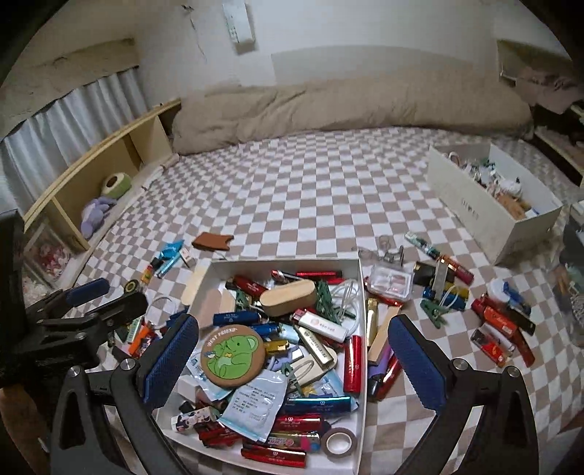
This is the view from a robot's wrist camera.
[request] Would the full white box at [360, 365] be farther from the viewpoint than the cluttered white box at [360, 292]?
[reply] no
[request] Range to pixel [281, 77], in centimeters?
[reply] Around 94.9 cm.
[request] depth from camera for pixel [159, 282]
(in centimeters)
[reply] Close to 45.7 cm.
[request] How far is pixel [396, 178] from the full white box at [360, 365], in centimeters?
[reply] ~50.3 cm
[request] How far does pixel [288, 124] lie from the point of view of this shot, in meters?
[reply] It's roughly 0.882 m from the lens.
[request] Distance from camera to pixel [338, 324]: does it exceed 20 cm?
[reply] yes
